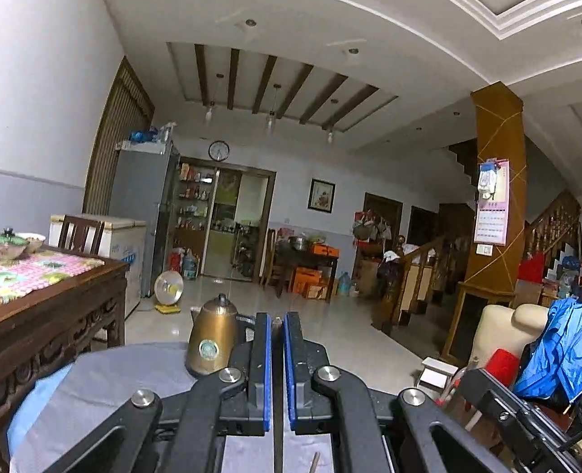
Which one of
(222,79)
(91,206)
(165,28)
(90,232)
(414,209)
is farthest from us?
(414,209)

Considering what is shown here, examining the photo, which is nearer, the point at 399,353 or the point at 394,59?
the point at 394,59

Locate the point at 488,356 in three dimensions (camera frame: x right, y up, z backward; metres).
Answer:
(1.376, -0.790, -1.408)

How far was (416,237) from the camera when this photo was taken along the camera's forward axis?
5.649m

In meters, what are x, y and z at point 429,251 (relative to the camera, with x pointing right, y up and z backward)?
(1.816, -0.178, -3.314)

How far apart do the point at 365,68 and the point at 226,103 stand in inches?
87.80

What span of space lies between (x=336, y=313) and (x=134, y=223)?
9.222 feet

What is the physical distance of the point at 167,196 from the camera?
10.254 feet

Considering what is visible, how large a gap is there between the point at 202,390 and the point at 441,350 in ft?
9.323

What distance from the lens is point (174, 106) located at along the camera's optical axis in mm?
3737

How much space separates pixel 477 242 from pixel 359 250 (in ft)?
10.989

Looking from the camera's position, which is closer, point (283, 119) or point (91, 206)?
point (91, 206)

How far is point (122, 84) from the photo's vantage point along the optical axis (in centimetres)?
224.6

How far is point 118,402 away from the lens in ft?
1.403

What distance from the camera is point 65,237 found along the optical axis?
49.23 inches

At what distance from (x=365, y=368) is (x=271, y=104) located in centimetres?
352.1

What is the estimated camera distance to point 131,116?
2795 millimetres

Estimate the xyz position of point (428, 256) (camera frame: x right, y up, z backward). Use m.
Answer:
(1.810, -0.249, -3.325)

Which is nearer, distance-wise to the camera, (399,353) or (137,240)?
(137,240)

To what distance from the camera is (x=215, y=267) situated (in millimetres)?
4916

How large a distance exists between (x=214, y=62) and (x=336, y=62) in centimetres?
138.0

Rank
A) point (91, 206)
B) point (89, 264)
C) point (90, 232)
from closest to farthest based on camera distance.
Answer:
1. point (89, 264)
2. point (90, 232)
3. point (91, 206)

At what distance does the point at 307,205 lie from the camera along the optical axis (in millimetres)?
5047
